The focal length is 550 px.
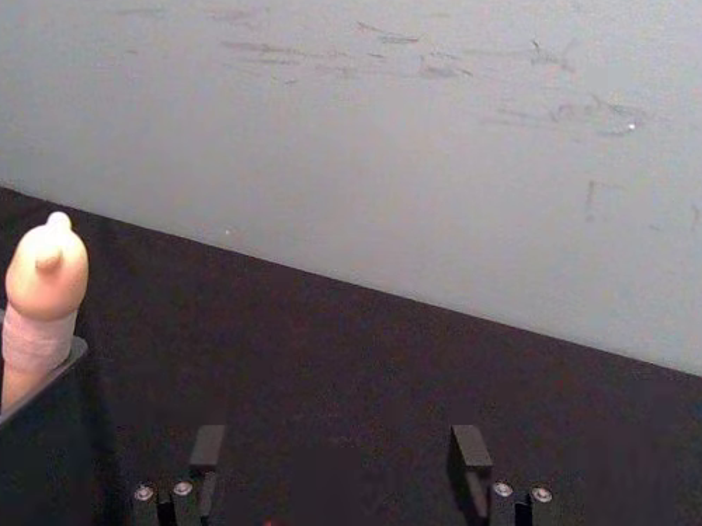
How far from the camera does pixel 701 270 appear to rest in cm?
36.7

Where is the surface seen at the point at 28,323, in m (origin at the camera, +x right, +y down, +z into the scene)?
(-0.073, 0.014, 0.120)

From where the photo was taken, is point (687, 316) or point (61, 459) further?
point (687, 316)

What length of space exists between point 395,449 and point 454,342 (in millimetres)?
103

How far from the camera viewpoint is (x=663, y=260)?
0.37 m

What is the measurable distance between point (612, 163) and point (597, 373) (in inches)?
5.25

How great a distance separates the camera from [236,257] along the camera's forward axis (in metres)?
0.43

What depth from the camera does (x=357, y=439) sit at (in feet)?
0.96

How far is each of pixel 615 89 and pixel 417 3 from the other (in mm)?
127

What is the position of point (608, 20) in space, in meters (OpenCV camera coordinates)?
(0.144, -0.136, 0.319)

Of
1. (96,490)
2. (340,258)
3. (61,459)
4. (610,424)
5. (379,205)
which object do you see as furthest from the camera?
(340,258)

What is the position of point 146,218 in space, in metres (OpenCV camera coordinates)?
(-0.177, -0.039, 0.467)

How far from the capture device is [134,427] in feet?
0.92

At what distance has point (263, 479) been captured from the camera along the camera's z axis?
0.870 ft

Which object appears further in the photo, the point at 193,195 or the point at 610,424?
the point at 193,195

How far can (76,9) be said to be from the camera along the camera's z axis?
399 millimetres

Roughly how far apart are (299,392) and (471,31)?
0.24 meters

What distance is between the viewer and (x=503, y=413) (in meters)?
0.32

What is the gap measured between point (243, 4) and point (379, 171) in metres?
0.14

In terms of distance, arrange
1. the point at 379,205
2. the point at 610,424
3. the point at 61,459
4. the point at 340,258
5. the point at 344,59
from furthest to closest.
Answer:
the point at 340,258, the point at 379,205, the point at 344,59, the point at 610,424, the point at 61,459

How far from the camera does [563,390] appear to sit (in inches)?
13.63

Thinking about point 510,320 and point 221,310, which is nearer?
point 221,310

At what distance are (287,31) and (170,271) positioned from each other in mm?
188
